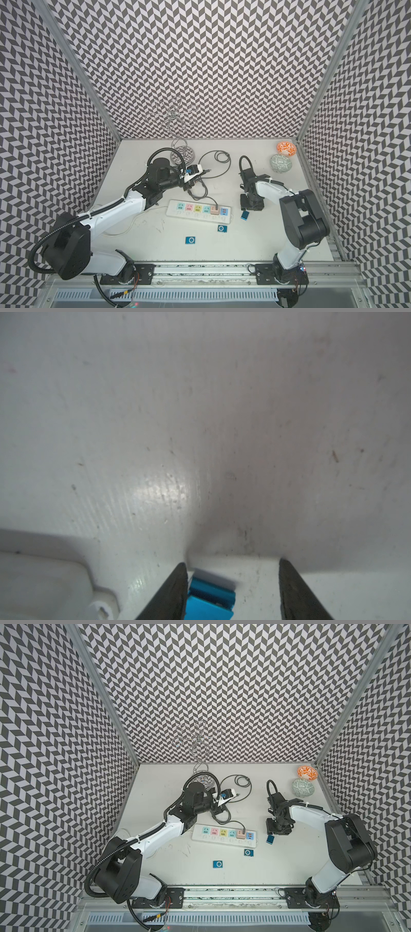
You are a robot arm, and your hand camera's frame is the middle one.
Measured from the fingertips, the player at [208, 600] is 0.02 m away.
